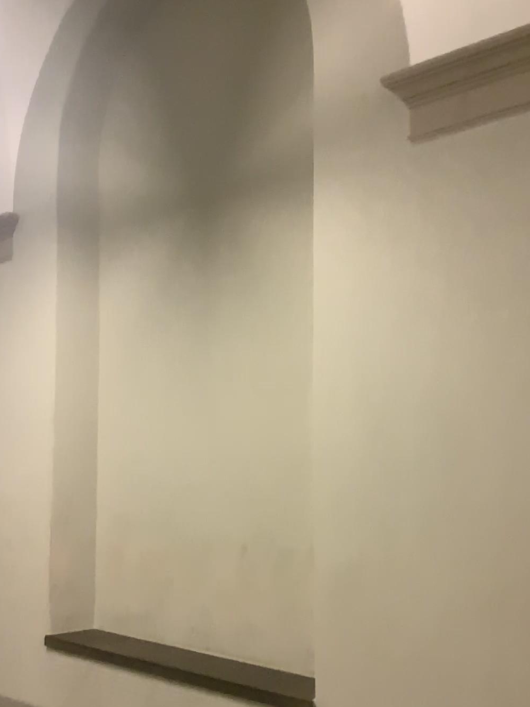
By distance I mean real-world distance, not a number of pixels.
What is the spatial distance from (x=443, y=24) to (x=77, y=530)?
310 centimetres

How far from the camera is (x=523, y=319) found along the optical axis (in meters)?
2.78

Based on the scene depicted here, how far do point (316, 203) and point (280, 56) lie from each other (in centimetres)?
104

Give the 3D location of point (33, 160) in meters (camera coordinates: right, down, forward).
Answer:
(-1.33, -1.11, 4.93)

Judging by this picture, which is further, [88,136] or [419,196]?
[88,136]

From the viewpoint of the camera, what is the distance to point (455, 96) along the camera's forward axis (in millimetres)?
3018

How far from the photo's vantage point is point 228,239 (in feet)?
13.8

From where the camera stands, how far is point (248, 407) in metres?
3.98

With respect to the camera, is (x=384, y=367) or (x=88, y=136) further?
(x=88, y=136)

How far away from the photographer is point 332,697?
3.16 metres

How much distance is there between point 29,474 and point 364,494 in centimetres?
242

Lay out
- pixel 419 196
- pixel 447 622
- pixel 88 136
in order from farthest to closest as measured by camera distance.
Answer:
pixel 88 136, pixel 419 196, pixel 447 622

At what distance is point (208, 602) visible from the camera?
4047 mm

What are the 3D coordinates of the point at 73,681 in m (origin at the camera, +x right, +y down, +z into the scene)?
(-0.98, 1.68, 4.28)

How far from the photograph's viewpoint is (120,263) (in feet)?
15.6

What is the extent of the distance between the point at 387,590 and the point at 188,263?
6.76 feet

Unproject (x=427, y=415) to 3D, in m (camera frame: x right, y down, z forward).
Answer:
(0.58, 0.22, 3.00)

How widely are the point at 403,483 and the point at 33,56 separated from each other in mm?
3541

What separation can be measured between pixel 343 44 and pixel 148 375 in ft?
6.49

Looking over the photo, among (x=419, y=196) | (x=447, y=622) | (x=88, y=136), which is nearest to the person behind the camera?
(x=447, y=622)

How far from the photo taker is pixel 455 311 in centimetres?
297

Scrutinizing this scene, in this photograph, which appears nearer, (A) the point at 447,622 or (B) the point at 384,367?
(A) the point at 447,622

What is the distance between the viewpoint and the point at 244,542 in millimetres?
3913
